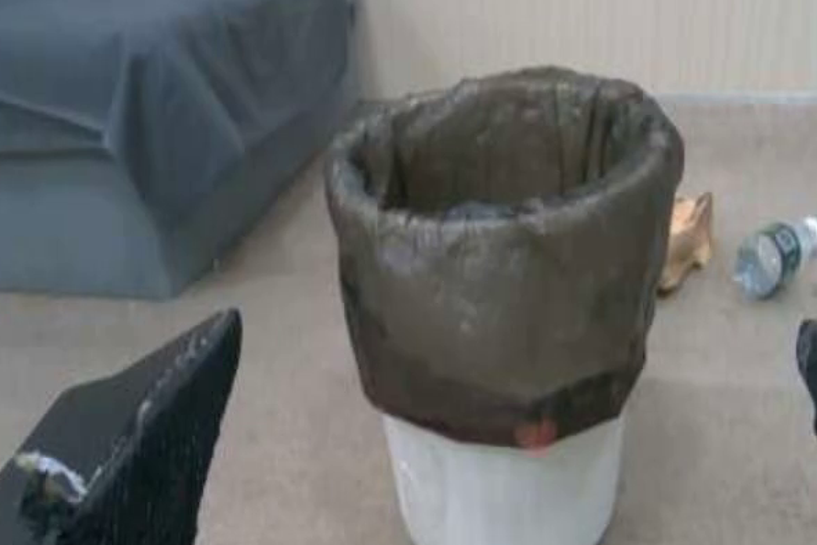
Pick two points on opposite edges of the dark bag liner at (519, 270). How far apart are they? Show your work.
Physical size ≈ 28.3 cm
Opposite edges: (491, 78), (545, 443)
Size in the image = √((545 − 491)² + (443 − 78)²) = 369 px
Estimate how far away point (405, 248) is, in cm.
41.1
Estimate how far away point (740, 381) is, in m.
0.712
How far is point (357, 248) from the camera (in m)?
0.443
